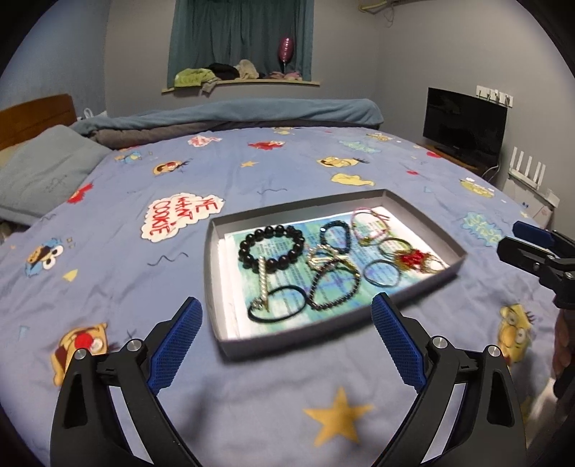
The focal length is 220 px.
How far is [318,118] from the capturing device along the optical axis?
3.526 feet

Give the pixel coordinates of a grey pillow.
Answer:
[43, 172]

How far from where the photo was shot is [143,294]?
215 millimetres

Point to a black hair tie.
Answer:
(277,304)

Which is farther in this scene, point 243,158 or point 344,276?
point 243,158

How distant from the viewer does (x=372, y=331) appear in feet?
0.60

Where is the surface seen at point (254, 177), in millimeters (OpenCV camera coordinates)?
(-73, -135, 485)

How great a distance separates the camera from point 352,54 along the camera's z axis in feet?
5.79

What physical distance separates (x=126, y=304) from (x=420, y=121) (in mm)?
2211

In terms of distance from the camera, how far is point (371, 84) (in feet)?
6.68

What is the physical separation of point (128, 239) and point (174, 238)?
0.292ft

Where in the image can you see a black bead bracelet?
[270, 251]

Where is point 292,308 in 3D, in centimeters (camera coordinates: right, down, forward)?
(0.5, 7.0, 21.0)

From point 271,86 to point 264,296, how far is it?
7.592 feet

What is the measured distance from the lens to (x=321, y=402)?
134 mm

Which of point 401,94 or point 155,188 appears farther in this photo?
point 401,94

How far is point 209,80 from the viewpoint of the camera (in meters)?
1.63

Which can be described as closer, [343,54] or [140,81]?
[140,81]

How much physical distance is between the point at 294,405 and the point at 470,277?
10.55 inches

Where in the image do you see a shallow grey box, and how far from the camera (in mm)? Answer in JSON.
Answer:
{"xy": [215, 323], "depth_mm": 166}

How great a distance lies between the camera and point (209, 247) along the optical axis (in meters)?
0.26

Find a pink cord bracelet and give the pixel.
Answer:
(369, 223)

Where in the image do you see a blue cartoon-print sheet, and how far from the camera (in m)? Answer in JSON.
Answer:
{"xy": [287, 165], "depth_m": 0.547}
